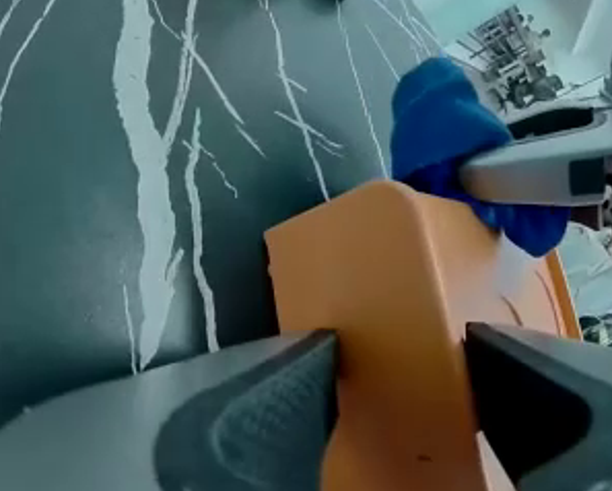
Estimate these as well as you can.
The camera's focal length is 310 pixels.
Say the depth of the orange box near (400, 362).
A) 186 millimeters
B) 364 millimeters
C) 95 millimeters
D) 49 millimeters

C)

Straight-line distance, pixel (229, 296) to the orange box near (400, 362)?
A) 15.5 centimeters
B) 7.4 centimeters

B)

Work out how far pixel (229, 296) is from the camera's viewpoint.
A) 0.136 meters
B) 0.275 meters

A)

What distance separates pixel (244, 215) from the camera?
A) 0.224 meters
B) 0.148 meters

B)

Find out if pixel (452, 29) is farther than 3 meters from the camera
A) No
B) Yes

A)

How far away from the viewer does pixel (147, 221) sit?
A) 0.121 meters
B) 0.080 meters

A)

